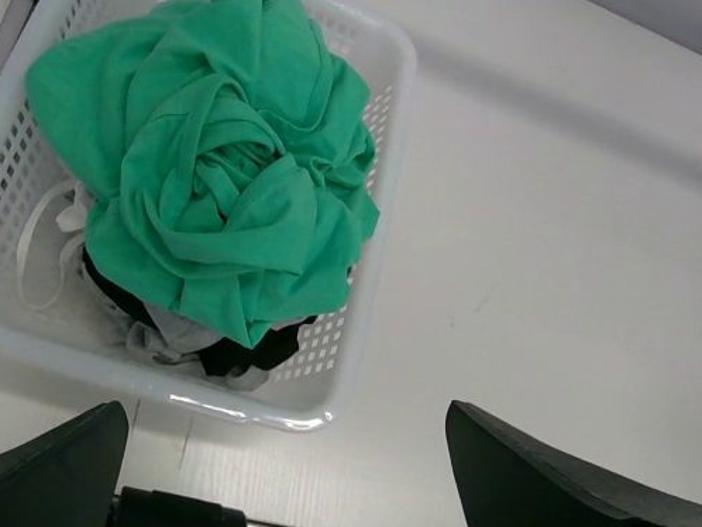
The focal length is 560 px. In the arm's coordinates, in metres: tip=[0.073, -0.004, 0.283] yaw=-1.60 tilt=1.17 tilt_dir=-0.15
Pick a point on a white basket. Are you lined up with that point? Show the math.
White basket: at (7, 166)
Spot straight below the gripper: (187, 464)
Offset right in the picture ≈ -0.130 m
Offset up in the picture ≈ 0.179 m
Picture right, in the arm's axes = (cos(yaw), sin(yaw)) = (cos(-1.60), sin(-1.60)) = (-0.029, -1.000)
Picture up, in the arm's axes = (-sin(yaw), cos(yaw)) = (1.000, -0.029)
Move = offset right · picture right + offset up · picture up = -0.130 · (-0.029, -1.000) + 0.179 · (1.000, -0.029) = (0.183, 0.125) m
Target = tip + move = (0.073, -0.004) + (0.183, 0.125) = (0.256, 0.121) m
Length of the move = √(0.183² + 0.125²) = 0.222 m
Lined up (within 0.02 m)? 0.222 ≥ 0.02, so no
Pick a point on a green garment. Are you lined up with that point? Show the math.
Green garment: at (207, 117)
Spot straight below the gripper: (187, 464)
Offset right in the picture ≈ -0.016 m (measured parallel to the ground, though from here the point appears right of the landing spot)
Offset up in the picture ≈ 0.161 m
Picture right, in the arm's axes = (cos(yaw), sin(yaw)) = (cos(-1.60), sin(-1.60)) = (-0.029, -1.000)
Picture up, in the arm's axes = (-sin(yaw), cos(yaw)) = (1.000, -0.029)
Move = offset right · picture right + offset up · picture up = -0.016 · (-0.029, -1.000) + 0.161 · (1.000, -0.029) = (0.161, 0.011) m
Target = tip + move = (0.073, -0.004) + (0.161, 0.011) = (0.234, 0.007) m
Length of the move = √(0.161² + 0.011²) = 0.161 m
Lined up (within 0.02 m)? 0.161 ≥ 0.02, so no
